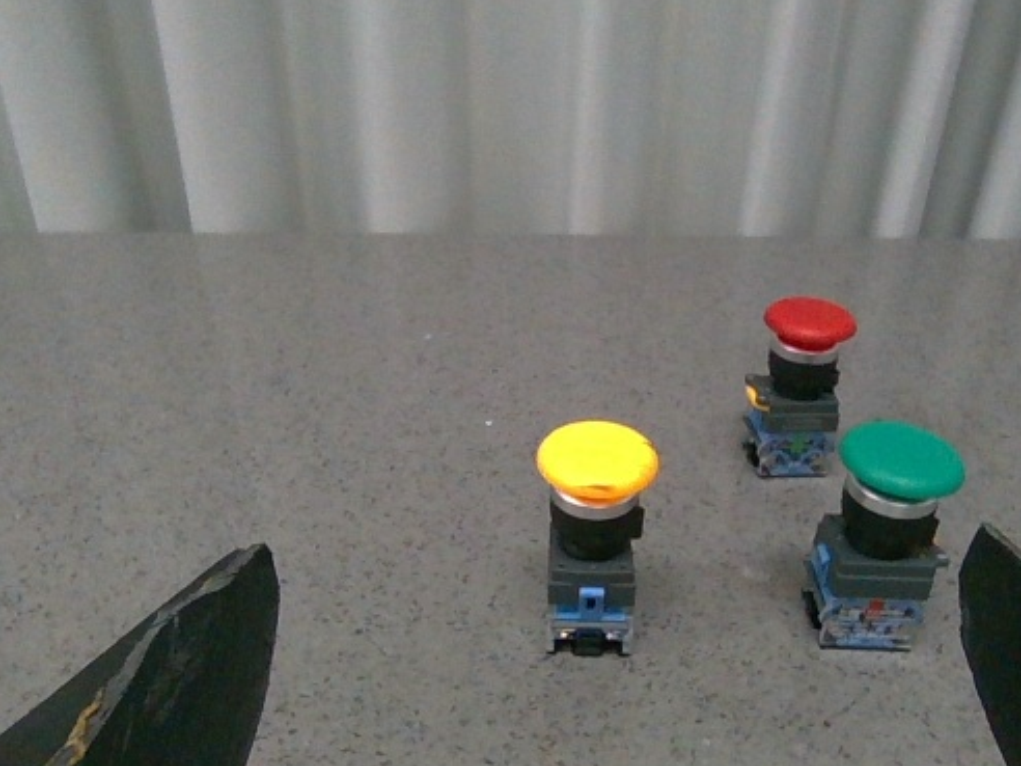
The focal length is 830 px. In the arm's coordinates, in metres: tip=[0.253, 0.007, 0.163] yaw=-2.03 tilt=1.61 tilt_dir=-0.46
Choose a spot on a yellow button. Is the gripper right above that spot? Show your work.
Yellow button: pixel (596, 530)
Where the gripper would land: below the picture
Offset right in the picture ≈ 0.015 m
Offset up in the picture ≈ 0.131 m
Picture right, in the arm's axes = (cos(yaw), sin(yaw)) = (cos(-2.03), sin(-2.03)) = (-0.443, -0.896)
Picture up, in the arm's axes = (-sin(yaw), cos(yaw)) = (0.896, -0.443)
Move = offset right × picture right + offset up × picture up = 0.015 × (-0.443, -0.896) + 0.131 × (0.896, -0.443) = (0.111, -0.071) m
Target = tip + move = (0.253, 0.007) + (0.111, -0.071) = (0.364, -0.064) m
Distance to move = √(0.111² + (-0.071)²) = 0.132 m
Lined up (within 0.02 m)? 0.132 ≥ 0.02, so no
